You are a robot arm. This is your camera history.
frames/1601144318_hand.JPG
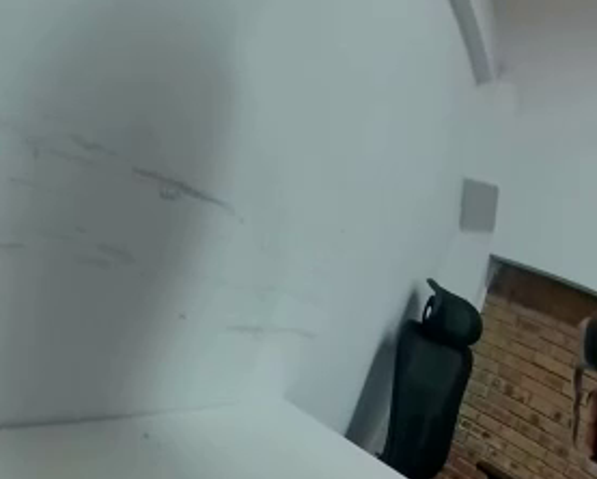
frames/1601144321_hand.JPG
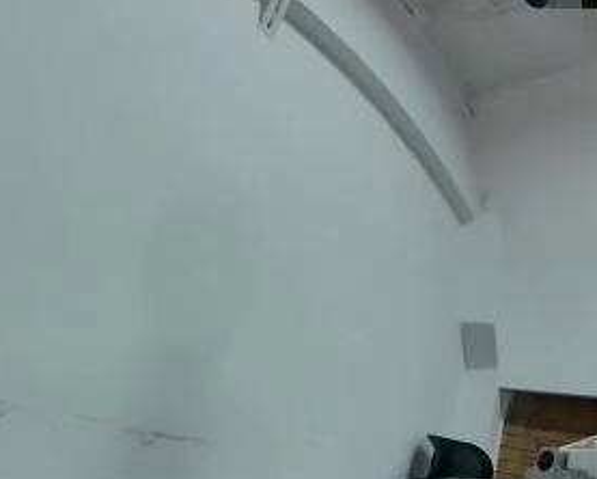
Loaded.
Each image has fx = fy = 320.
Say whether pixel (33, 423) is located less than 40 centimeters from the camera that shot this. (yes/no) yes
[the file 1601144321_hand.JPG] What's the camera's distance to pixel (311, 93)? roughly 64.6 centimeters
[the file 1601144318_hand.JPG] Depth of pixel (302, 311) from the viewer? roughly 42.9 centimeters
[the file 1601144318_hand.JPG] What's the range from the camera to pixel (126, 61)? roughly 20.9 centimeters
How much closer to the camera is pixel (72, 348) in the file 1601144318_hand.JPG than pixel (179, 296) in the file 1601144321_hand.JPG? 15.3 centimeters
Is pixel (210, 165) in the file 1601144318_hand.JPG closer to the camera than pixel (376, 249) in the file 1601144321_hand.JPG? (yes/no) yes
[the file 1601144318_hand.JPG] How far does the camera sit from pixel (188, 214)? roughly 26.5 centimeters
